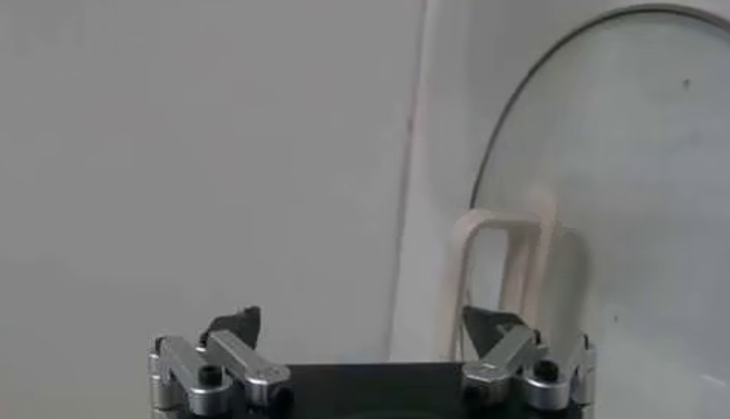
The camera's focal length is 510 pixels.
Is the spot at (x=488, y=10) farther from the camera than the spot at (x=590, y=302)? Yep
Next: the spot at (x=277, y=156) or the spot at (x=581, y=196), which is closer to the camera? The spot at (x=581, y=196)
Length of the straight line joining the spot at (x=25, y=148) and the spot at (x=590, y=302)? Measure in millimetres. Approximately 580 mm
Depth reading at the spot at (x=25, y=148)? Measure in millimetres. Approximately 542 mm
Which is farther from the spot the photo was taken from, the spot at (x=225, y=248) or the spot at (x=465, y=125)? The spot at (x=225, y=248)
How far is it from the spot at (x=488, y=10) over to the spot at (x=225, y=248)? Measure in millimetres. Approximately 385 mm
